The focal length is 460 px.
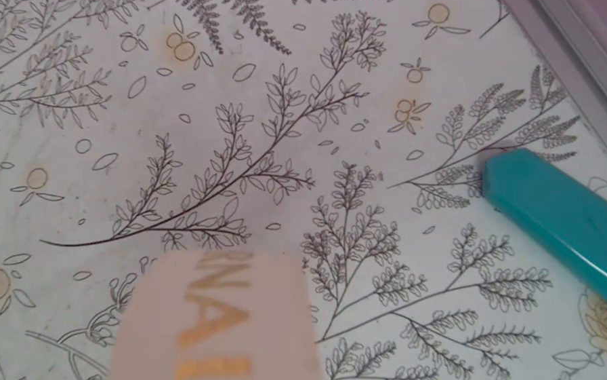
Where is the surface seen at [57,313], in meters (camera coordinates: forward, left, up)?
(0.165, 0.096, -0.045)

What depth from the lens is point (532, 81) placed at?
20.1 cm

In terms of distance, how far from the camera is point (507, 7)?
0.675ft

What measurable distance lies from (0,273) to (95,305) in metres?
0.041

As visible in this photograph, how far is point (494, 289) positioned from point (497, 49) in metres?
0.089

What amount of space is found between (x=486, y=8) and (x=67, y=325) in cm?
20.7

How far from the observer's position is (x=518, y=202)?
0.184 meters

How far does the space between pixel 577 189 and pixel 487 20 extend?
0.232ft

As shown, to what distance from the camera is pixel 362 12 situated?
7.75 inches

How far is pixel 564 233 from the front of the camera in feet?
0.599

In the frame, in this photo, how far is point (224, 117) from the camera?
0.184m

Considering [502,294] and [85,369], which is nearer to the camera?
[85,369]

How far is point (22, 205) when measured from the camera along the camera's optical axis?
6.64 inches

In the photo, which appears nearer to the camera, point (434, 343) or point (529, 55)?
point (434, 343)

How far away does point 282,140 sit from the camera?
0.185m

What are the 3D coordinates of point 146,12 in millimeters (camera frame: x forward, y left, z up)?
(186, 68, 72)

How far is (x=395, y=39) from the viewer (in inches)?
7.74

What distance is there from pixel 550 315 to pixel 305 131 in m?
0.108

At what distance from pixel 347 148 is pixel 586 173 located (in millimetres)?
89

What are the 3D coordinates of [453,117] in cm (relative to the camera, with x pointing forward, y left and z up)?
(19.5, -5.7, 2.7)
